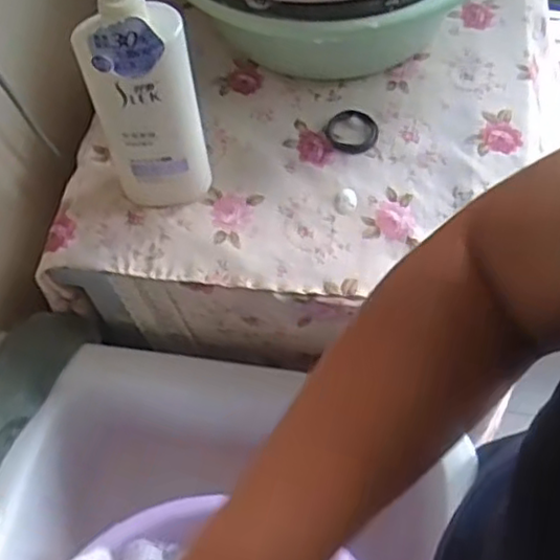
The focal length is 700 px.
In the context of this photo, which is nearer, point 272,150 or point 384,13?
point 384,13

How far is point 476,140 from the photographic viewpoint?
2.362 ft

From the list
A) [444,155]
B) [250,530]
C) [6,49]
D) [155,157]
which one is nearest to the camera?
[250,530]

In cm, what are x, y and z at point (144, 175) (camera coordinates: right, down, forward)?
(-12.7, -10.0, 66.8)

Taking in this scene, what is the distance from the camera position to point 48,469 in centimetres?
74.2

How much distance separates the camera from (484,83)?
0.765 m

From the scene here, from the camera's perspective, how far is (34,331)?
757 mm

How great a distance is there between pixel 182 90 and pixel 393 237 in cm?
24.1

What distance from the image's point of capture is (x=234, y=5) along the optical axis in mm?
663

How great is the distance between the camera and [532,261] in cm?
29.5

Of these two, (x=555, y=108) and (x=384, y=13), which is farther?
(x=555, y=108)

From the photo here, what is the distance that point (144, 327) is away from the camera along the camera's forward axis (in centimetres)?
75.6

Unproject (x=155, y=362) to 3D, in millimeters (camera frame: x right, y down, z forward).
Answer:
(-125, 82, 736)

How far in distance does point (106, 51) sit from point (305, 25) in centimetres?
20.8

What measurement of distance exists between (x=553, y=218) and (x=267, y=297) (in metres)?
0.387

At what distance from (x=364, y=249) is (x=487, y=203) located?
338 mm

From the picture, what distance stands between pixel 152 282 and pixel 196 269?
0.042 meters

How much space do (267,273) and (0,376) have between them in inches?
11.27

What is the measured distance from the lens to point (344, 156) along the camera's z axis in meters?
0.727

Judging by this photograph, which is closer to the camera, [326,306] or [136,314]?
[326,306]

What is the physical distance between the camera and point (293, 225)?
0.685 metres

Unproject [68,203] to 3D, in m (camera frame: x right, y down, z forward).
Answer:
(-0.212, -0.079, 0.722)

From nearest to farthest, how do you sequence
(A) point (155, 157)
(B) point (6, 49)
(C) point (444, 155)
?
(A) point (155, 157), (C) point (444, 155), (B) point (6, 49)
